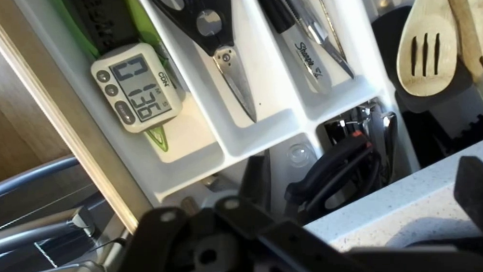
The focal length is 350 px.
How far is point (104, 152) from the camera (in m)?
0.34
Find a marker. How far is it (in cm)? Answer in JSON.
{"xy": [302, 47], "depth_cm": 38.3}
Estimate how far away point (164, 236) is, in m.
0.10
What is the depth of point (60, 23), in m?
0.34
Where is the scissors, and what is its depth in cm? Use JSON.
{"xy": [208, 22], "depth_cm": 36.1}
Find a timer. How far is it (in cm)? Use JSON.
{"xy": [137, 87], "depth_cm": 35.7}
